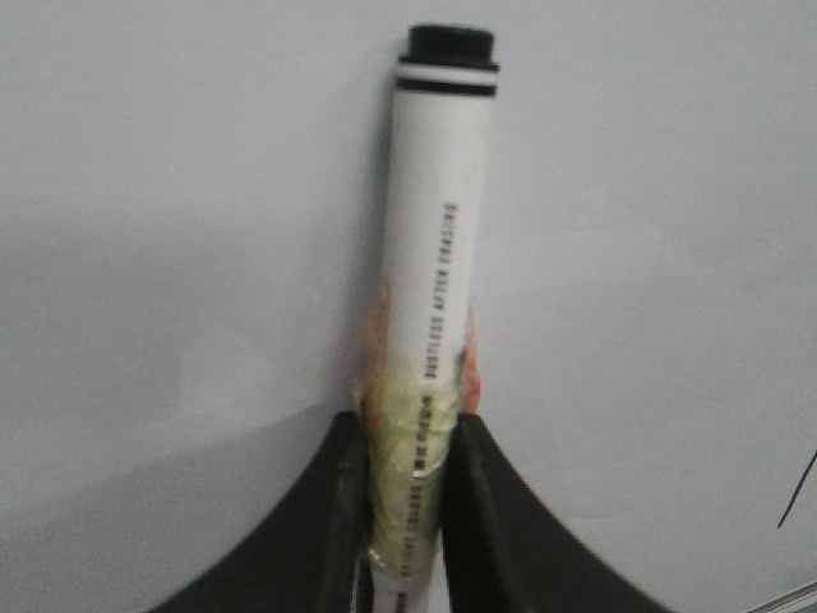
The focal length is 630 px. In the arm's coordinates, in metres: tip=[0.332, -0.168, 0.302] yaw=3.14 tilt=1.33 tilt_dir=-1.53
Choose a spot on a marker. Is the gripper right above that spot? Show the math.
Marker: at (447, 73)
Going straight down, the gripper lands at: (407, 460)
Gap right in the image ≈ 0.013 m
Gap up in the image ≈ 0.012 m
Image right, in the arm's axes = (cos(yaw), sin(yaw)) = (cos(3.14), sin(3.14)) = (-1.000, 0.002)
Image up, in the arm's axes = (-sin(yaw), cos(yaw)) = (-0.002, -1.000)
Move = gap right × image right + gap up × image up = 0.013 × (-1.000, 0.002) + 0.012 × (-0.002, -1.000) = (-0.013, -0.012) m
Target = tip + move = (0.332, -0.168) + (-0.013, -0.012) = (0.319, -0.180) m
Distance to move = √((-0.013)² + (-0.012)²) = 0.018 m
Lined up (within 0.02 m)? 0.018 < 0.02, so yes
